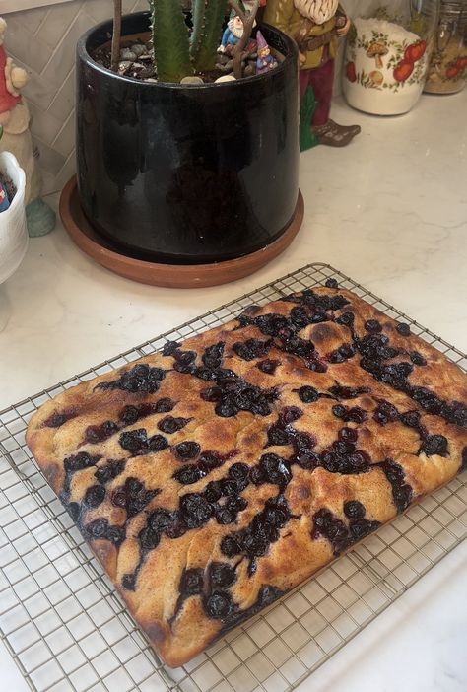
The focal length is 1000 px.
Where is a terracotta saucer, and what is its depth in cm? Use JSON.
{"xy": [166, 270], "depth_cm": 97.8}
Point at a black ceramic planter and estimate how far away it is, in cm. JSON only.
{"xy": [187, 156], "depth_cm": 90.7}
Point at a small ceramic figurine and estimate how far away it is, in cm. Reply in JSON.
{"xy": [264, 55], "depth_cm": 96.6}
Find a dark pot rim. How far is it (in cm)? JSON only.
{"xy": [176, 85], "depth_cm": 88.2}
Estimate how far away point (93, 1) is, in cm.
103.8
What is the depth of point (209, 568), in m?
0.739
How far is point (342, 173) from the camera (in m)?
1.217
